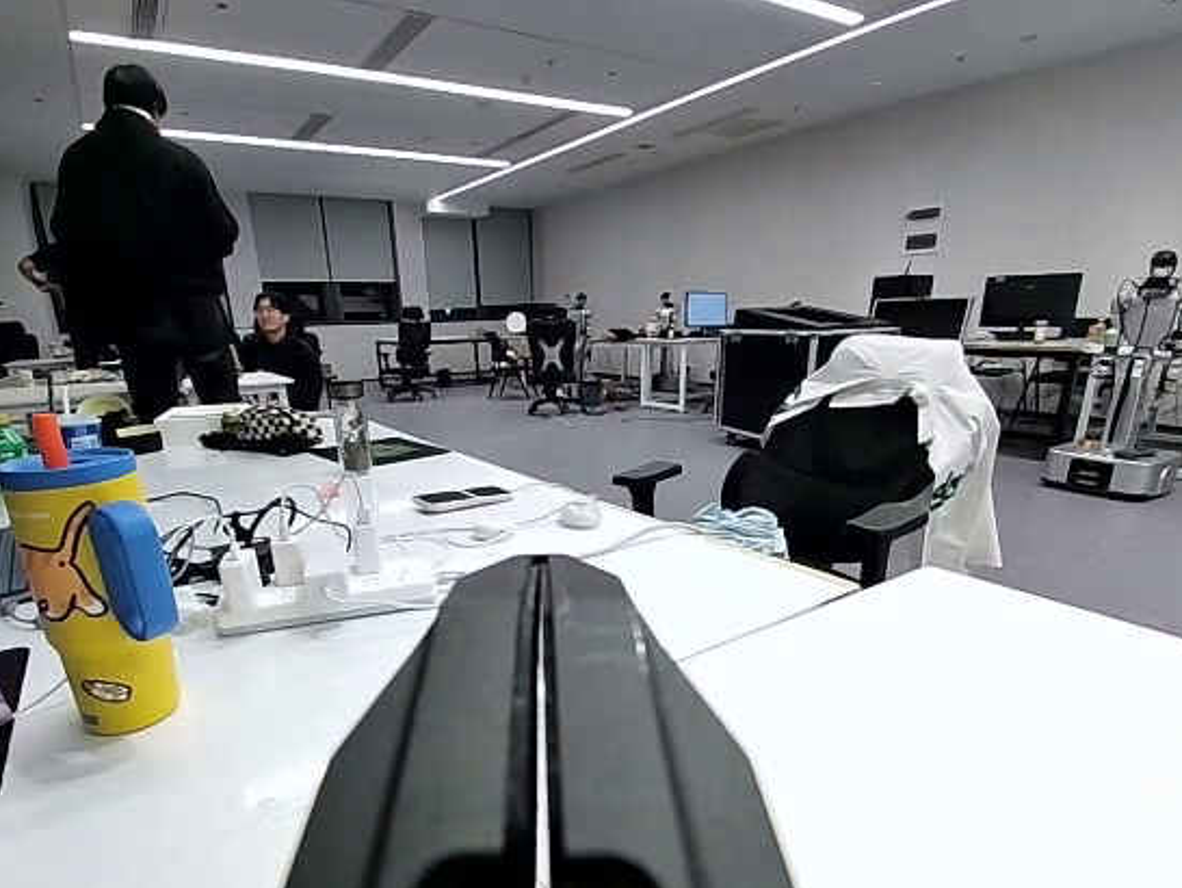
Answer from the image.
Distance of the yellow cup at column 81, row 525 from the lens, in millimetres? 457
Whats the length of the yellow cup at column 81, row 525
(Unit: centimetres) 20.4
